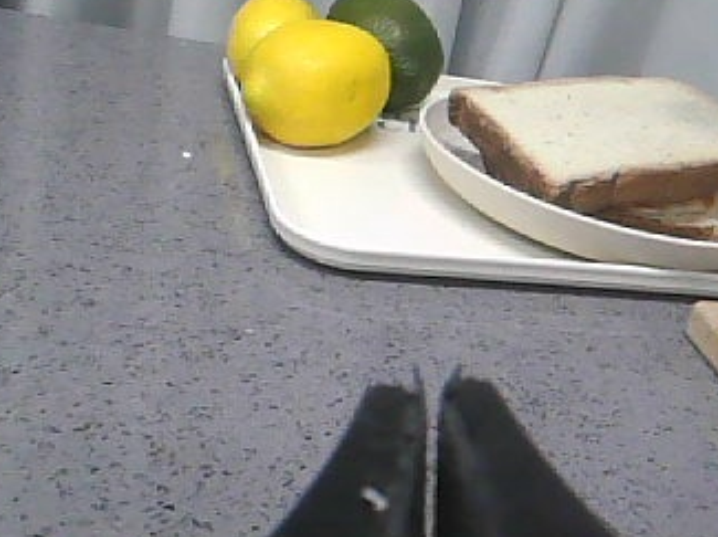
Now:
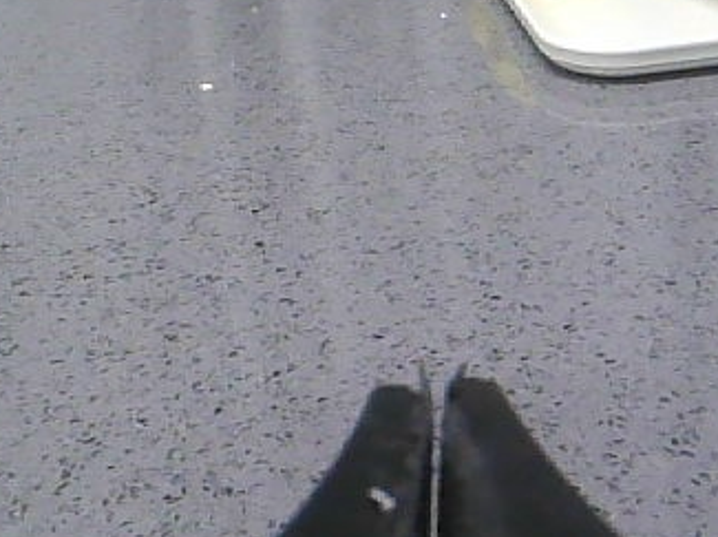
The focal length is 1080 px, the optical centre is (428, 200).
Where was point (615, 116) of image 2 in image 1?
[326, 313]
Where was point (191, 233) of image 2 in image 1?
out of view
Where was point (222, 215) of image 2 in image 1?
out of view
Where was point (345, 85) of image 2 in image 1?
[69, 216]
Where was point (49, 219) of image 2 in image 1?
out of view
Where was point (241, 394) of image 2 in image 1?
out of view
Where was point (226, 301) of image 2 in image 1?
out of view
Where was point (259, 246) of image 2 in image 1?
out of view
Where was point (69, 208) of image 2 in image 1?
out of view
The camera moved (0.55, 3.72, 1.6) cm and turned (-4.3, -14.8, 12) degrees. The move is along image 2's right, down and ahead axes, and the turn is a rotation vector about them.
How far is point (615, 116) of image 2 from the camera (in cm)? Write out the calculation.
Match in image 1: (326, 313)
Lens distortion: small
Corrected for the turn = (326, 313) rotated by (4.3, 14.8, -12) degrees = (622, 222)
Disparity in y = 222 - 116 = 106 px
Pixels from centre = 222 - 200 = 22 px
Depth = (focal length * move down - pixels from centre * move ahead) / disparity = (1080 * 3.72 - 22 * 1.6) / 106 = (4017.6 - 35.2) / 106 = 3982.4 / 106 = 37.6 cm
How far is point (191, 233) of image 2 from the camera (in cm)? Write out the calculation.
Match in image 1: out of view, so can't triangulate
Estimated depth: about 32.7 cm
